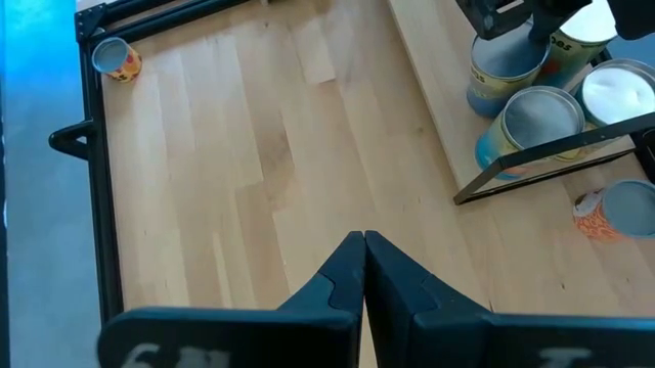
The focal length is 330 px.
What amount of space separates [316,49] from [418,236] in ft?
1.052

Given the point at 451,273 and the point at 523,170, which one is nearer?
the point at 523,170

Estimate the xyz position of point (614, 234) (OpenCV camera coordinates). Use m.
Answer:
(0.309, 0.051, 0.356)

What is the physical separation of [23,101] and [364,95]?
2.025 m

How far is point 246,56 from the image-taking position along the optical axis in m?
0.531

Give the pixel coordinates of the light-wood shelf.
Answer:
[430,92]

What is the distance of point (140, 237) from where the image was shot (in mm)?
489

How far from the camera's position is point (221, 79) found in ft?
1.734

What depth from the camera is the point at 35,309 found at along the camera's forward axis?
1400 mm

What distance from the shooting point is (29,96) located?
166.9cm

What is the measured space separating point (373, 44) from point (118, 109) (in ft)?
1.410

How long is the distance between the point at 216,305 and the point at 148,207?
0.184 metres

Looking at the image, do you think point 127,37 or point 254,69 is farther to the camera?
point 127,37

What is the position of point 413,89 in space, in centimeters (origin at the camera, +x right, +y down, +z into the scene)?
(12.0, -14.1, 47.4)

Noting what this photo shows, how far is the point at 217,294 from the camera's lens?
0.453 metres

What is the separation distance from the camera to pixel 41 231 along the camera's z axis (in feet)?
4.850

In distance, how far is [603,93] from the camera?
0.976ft
